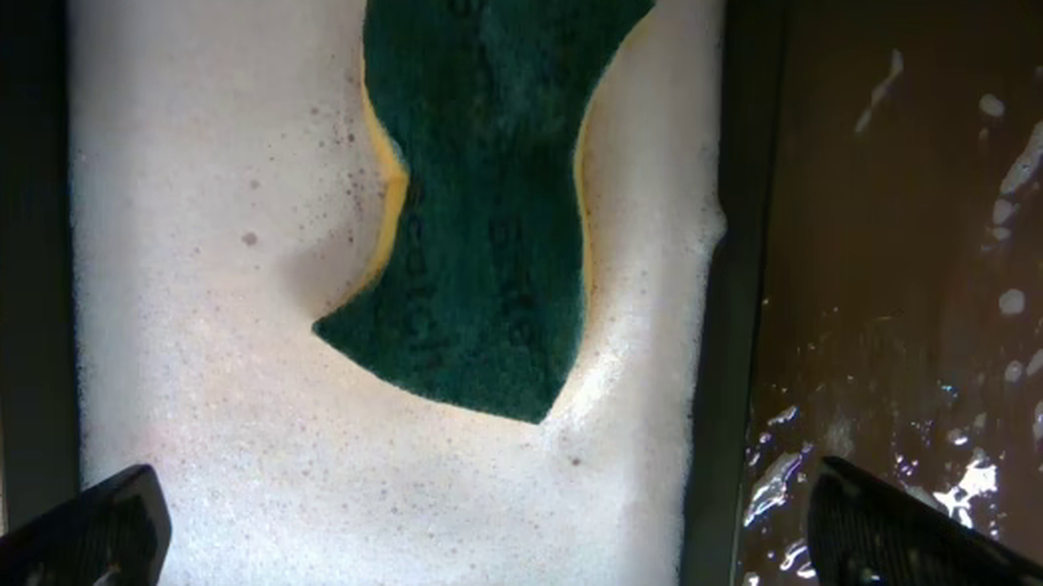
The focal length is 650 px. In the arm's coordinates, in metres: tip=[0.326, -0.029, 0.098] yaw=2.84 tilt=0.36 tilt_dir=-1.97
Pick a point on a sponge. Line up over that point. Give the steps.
Sponge: at (499, 24)
Where the gripper would land: (475, 374)
Offset right in the picture ≈ 0.004 m
Offset up in the picture ≈ 0.087 m
Picture right, in the arm's axes = (cos(yaw), sin(yaw)) = (cos(2.84), sin(2.84)) = (-0.955, 0.297)
Picture up, in the arm's axes = (-sin(yaw), cos(yaw)) = (-0.297, -0.955)
Move = offset right × picture right + offset up × picture up = 0.004 × (-0.955, 0.297) + 0.087 × (-0.297, -0.955) = (-0.030, -0.082) m
Goal = tip + move = (0.326, -0.029) + (-0.030, -0.082) = (0.296, -0.111) m
Distance to move = √((-0.030)² + (-0.082)²) = 0.087 m
Lined up before the move (within 0.02 m)? 0.087 ≥ 0.02, so no
